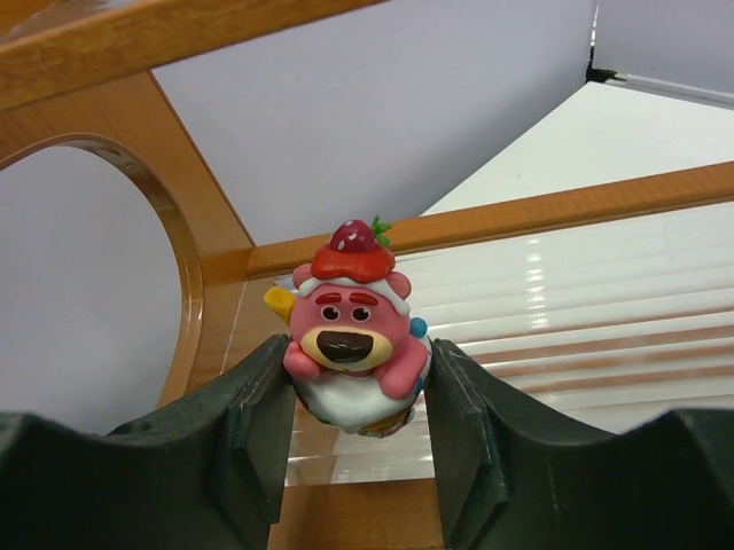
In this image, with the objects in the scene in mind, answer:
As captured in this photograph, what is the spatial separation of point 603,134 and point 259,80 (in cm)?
36.1

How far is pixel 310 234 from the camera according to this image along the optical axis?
1.455ft

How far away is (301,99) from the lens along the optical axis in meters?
0.37

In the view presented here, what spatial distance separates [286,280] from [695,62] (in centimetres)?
53.7

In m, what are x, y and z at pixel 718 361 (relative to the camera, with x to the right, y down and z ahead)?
(0.116, 0.029, 0.146)

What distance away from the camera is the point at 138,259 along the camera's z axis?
35.1 cm

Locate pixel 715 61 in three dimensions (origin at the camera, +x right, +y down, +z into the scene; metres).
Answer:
(0.373, -0.226, 0.476)

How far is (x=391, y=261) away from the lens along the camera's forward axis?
0.11 metres

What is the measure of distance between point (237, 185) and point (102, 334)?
0.16m

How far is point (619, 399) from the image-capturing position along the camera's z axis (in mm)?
146

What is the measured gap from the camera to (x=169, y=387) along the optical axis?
0.17 metres

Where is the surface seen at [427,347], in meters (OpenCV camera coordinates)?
(0.017, 0.020, 0.122)

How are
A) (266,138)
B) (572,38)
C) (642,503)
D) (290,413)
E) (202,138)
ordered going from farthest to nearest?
(572,38) > (266,138) > (202,138) > (290,413) > (642,503)

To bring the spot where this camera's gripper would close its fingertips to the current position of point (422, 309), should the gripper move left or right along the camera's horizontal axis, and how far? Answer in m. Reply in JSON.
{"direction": "right", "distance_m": 0.027}

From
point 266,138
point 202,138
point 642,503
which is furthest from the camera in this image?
point 266,138

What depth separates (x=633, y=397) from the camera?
145 millimetres

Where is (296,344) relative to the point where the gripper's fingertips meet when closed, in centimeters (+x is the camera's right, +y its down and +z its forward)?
(-1.4, -0.1, -3.7)

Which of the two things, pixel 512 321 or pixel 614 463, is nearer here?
pixel 614 463

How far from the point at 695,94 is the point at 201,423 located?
0.62 metres

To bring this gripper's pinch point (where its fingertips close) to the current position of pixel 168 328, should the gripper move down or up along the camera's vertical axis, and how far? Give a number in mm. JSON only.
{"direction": "down", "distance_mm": 30}

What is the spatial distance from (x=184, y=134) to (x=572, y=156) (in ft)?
1.33

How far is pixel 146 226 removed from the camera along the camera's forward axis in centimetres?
34.2

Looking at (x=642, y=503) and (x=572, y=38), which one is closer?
(x=642, y=503)

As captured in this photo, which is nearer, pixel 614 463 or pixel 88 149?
pixel 614 463

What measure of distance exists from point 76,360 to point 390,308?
35.4 centimetres

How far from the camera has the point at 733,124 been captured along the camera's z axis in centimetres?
43.7

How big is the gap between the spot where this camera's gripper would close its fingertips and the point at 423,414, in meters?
0.04
